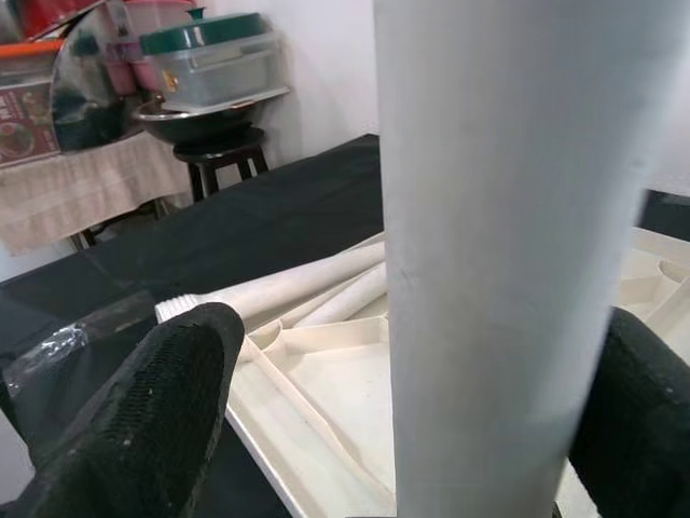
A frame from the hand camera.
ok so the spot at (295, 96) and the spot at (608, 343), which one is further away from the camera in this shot the spot at (295, 96)
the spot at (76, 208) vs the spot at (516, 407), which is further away the spot at (76, 208)
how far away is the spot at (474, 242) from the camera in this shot approx. 0.056 m
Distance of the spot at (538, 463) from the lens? approx. 0.070 m
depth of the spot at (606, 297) approx. 0.061 m
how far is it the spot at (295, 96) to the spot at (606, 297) approx. 1.174 m
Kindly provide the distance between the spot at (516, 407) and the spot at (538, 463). approx. 0.014 m
